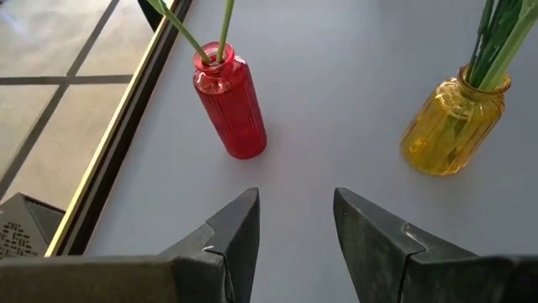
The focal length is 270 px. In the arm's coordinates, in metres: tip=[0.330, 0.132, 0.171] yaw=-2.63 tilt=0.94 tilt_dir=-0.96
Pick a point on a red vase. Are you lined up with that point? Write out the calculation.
Red vase: at (229, 106)
Where the gripper would land if lowered straight down: (309, 277)
Offset right in the picture ≈ -0.060 m
Offset up in the picture ≈ 0.126 m
Picture right, in the arm's axes = (cos(yaw), sin(yaw)) = (cos(-2.63), sin(-2.63)) = (-0.872, -0.490)
Picture up, in the arm's axes = (-sin(yaw), cos(yaw)) = (0.490, -0.872)
Move = offset right × picture right + offset up × picture up = -0.060 × (-0.872, -0.490) + 0.126 × (0.490, -0.872) = (0.114, -0.080) m
New position = tip + move = (0.330, 0.132) + (0.114, -0.080) = (0.444, 0.052) m
Distance to move = √(0.114² + (-0.080)²) = 0.139 m
Lined up (within 0.02 m)? 0.139 ≥ 0.02, so no
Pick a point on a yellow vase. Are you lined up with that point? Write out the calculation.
Yellow vase: at (449, 126)
Where the gripper would land if lowered straight down: (309, 277)
Offset right in the picture ≈ 0.132 m
Offset up in the picture ≈ 0.107 m
Picture right, in the arm's axes = (cos(yaw), sin(yaw)) = (cos(-2.63), sin(-2.63)) = (-0.872, -0.490)
Picture up, in the arm's axes = (-sin(yaw), cos(yaw)) = (0.490, -0.872)
Move = offset right × picture right + offset up × picture up = 0.132 × (-0.872, -0.490) + 0.107 × (0.490, -0.872) = (-0.063, -0.158) m
New position = tip + move = (0.330, 0.132) + (-0.063, -0.158) = (0.267, -0.026) m
Distance to move = √((-0.063)² + (-0.158)²) = 0.170 m
Lined up (within 0.02 m)? 0.170 ≥ 0.02, so no
